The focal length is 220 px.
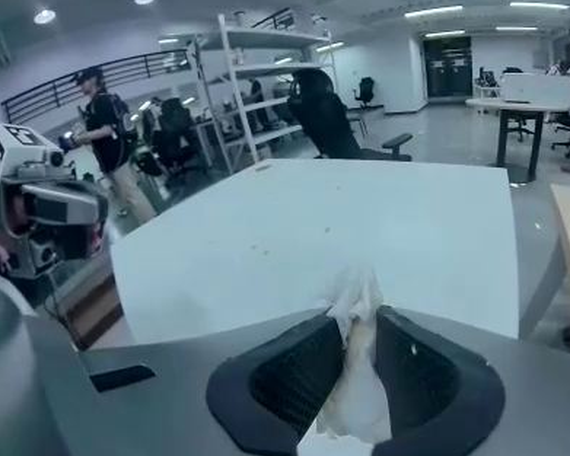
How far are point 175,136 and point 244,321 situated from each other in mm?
3464

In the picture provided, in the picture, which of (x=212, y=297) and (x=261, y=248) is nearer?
(x=212, y=297)

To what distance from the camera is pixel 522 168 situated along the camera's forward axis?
133.4 centimetres

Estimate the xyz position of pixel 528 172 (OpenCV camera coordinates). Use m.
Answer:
(2.303, -0.495, 1.225)

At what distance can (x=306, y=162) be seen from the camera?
69.4 centimetres

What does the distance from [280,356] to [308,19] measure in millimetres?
4810

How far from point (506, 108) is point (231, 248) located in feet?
6.855

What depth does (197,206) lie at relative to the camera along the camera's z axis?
25.14 inches

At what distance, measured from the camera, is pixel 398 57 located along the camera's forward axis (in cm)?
423.4

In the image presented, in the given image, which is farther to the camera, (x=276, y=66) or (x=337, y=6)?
(x=337, y=6)

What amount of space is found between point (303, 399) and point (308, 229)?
0.960 feet

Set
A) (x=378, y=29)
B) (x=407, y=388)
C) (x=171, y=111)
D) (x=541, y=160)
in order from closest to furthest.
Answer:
(x=407, y=388)
(x=541, y=160)
(x=171, y=111)
(x=378, y=29)

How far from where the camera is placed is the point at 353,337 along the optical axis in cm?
10.7

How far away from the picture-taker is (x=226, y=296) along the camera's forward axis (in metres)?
0.294

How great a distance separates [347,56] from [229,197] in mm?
6854

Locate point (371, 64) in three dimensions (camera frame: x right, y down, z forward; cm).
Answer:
(212.0, -459.6, 482.6)

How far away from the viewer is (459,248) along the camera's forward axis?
0.211 metres

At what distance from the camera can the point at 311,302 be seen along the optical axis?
9.40 inches

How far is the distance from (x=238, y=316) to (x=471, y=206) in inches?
14.44

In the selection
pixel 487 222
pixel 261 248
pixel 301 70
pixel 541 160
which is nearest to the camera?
pixel 487 222

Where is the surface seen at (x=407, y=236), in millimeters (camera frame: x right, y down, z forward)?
(162, 15, 265)

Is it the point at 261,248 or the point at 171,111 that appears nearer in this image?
the point at 261,248

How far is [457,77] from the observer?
12.514ft
